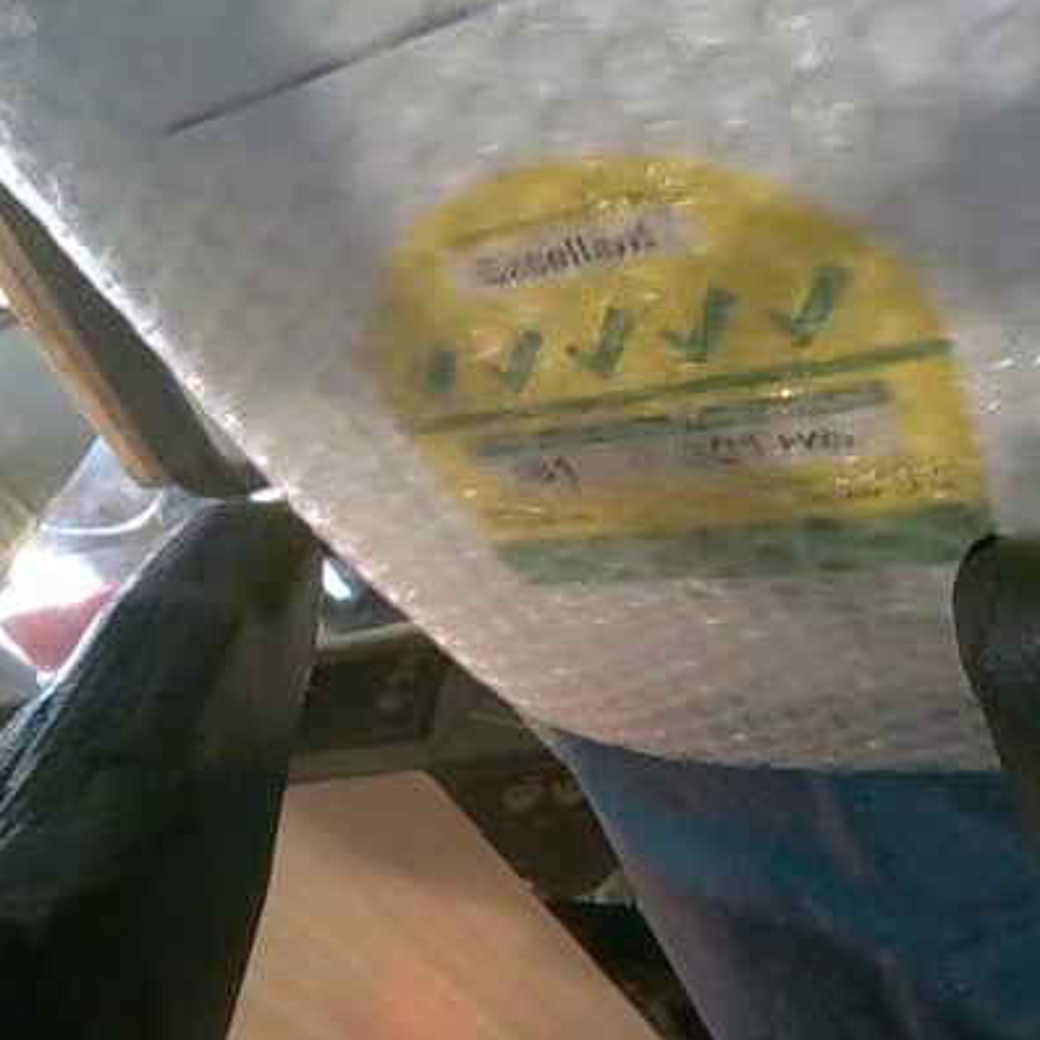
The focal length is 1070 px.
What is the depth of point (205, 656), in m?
0.071
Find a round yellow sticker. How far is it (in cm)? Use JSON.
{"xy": [664, 370], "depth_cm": 13.9}
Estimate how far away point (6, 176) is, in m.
0.146
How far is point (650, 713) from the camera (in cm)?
21.9
